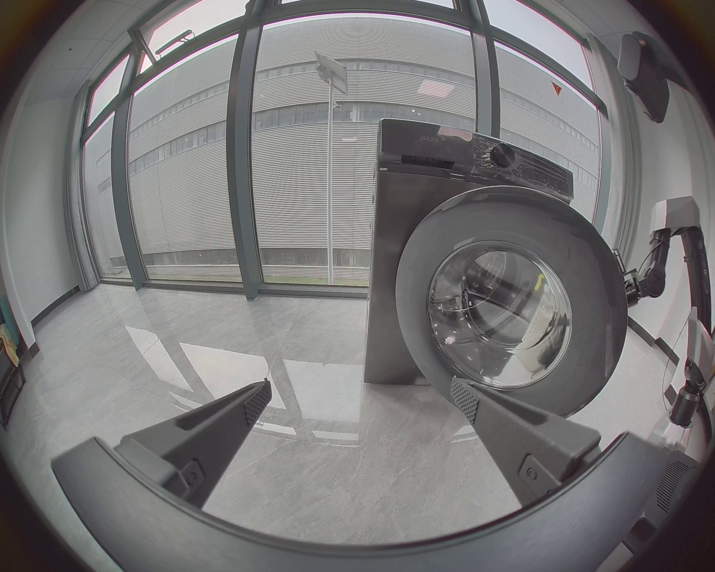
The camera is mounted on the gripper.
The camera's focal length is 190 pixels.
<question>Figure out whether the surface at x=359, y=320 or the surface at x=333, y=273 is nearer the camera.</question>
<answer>The surface at x=359, y=320.</answer>
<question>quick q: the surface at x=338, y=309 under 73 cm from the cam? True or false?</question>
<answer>False.</answer>
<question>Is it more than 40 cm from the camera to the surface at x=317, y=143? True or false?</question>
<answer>True.</answer>
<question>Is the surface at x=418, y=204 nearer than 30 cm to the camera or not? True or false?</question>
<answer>False.</answer>
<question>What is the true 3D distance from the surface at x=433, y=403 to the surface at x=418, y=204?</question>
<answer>~67.5 cm.</answer>
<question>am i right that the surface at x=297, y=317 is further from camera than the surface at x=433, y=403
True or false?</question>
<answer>True.</answer>
